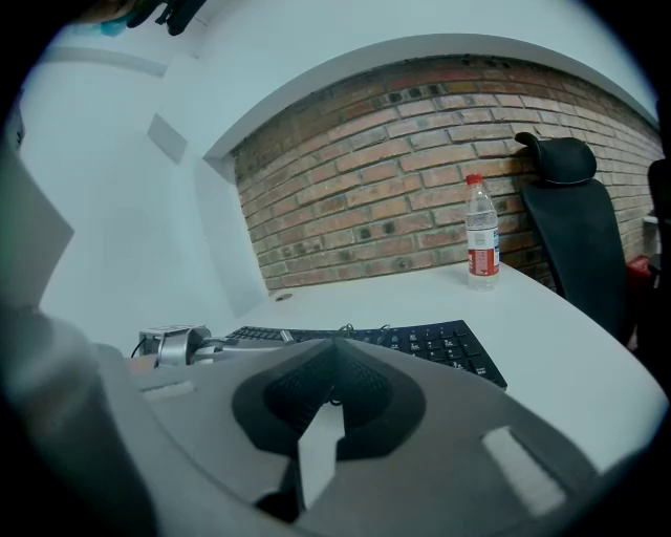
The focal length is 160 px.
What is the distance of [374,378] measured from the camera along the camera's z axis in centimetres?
6.7

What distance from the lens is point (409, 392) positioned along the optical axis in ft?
0.16

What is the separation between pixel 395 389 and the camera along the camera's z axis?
53mm

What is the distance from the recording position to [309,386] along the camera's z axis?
7.8cm

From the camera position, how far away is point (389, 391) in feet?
0.18

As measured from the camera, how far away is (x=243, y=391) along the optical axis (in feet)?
0.15
